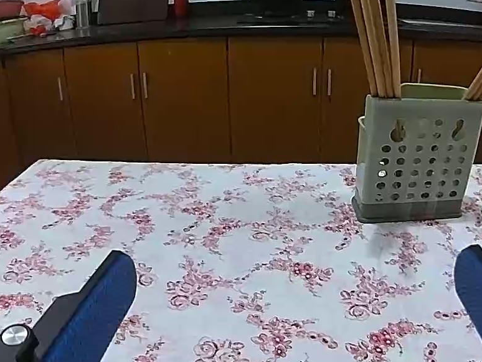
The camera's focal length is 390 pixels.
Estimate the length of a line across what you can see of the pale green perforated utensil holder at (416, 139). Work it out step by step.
Real size ≈ 15.4 cm
Opposite edges: (414, 219), (425, 84)
Size in pixels = √((425 − 414)² + (219 − 84)²) = 135 px
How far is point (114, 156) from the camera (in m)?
1.617
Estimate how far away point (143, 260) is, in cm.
33.8
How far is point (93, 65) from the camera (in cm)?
146.2
